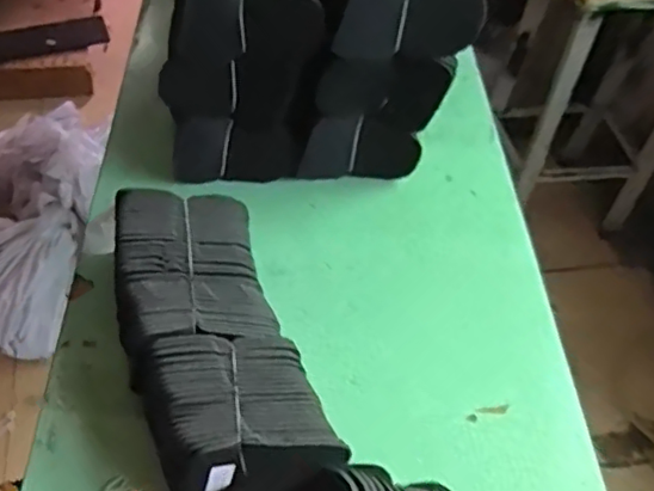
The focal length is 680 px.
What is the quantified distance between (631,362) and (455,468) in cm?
109.7

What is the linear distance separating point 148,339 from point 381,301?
279 mm

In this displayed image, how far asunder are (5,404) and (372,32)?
1.141 m

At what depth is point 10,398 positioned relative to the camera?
139.6 cm

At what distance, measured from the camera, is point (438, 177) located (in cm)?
90.1

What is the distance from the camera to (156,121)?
953mm

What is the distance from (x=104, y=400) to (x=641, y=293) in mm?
1494

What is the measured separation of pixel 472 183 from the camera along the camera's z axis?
89.5cm

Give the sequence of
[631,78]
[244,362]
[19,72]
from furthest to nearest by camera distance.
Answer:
[19,72] → [631,78] → [244,362]

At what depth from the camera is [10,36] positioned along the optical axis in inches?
80.46

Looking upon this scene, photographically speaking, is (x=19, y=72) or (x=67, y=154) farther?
(x=19, y=72)

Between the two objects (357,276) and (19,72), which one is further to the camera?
(19,72)

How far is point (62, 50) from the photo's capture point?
2.018 metres

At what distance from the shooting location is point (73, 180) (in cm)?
152.3

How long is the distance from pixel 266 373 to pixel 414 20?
1.280ft

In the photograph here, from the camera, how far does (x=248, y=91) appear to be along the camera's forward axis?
769mm

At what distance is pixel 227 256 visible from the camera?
0.688 meters

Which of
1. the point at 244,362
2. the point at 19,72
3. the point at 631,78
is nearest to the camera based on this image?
the point at 244,362

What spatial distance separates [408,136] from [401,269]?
16.3 cm

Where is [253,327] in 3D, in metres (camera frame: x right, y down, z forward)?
(-0.069, 0.077, 0.634)

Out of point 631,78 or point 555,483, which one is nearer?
point 555,483

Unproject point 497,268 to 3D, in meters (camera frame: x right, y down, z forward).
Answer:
(0.180, 0.026, 0.799)

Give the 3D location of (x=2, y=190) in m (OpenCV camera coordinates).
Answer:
(-0.895, -0.156, 1.774)
